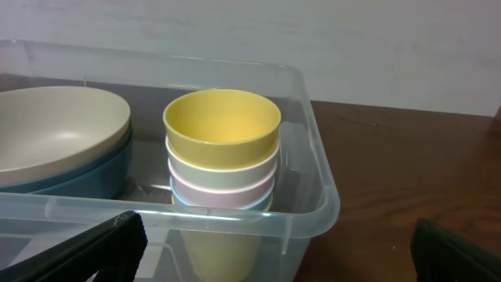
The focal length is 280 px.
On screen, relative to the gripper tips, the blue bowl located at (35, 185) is higher.
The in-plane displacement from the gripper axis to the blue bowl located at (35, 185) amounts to 194 millimetres to the left and 59 millimetres down.
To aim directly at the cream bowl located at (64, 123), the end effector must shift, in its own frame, down.
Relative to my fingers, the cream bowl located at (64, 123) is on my left.
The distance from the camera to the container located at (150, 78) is 370 millimetres.
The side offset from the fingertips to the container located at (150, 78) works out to 165 millimetres to the left.
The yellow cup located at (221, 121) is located 134 millimetres from the end effector's fingertips.
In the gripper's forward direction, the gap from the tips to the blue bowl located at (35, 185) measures 115 millimetres.
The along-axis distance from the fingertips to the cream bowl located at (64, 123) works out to 234 millimetres.
